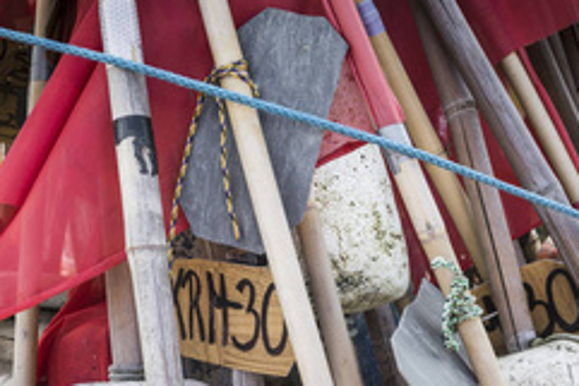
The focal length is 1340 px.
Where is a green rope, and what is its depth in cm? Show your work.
Position in the image: (455, 303)
Opposite edges: (452, 262), (457, 351)
Apparent size = sqrt((457 - 452)^2 + (351 - 262)^2) = 89 px
Actual size: about 8.8 cm
Depth = focal length * actual size / apparent size = 1340 * 8.8 / 89 = 132.5 cm
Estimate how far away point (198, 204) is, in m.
1.402
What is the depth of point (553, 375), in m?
1.391
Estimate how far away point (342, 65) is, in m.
1.391
